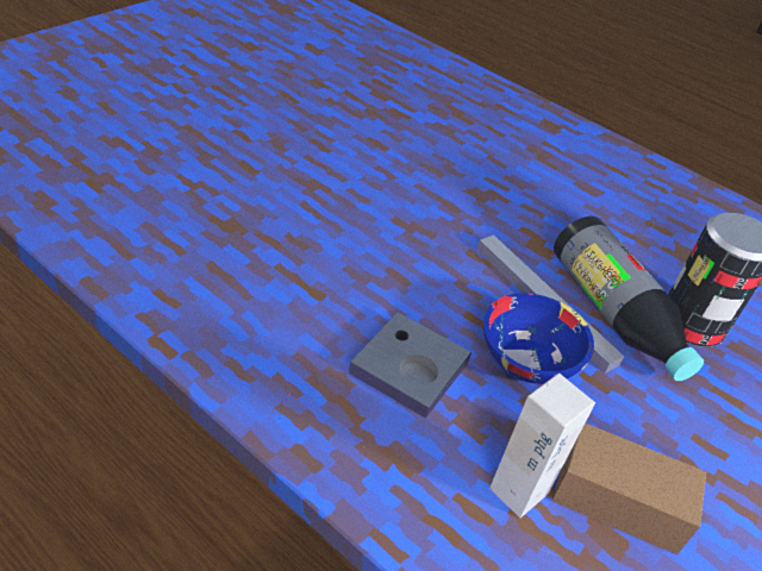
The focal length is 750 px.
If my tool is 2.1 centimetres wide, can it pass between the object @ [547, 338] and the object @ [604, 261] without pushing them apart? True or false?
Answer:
true
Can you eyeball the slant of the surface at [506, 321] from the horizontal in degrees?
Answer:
56
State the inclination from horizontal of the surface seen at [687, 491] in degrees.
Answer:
0
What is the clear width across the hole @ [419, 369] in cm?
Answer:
3.4
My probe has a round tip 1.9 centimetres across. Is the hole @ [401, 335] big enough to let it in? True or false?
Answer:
false
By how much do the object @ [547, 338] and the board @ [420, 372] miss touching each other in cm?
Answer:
1.5
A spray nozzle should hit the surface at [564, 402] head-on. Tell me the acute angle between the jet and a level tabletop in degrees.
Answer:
90
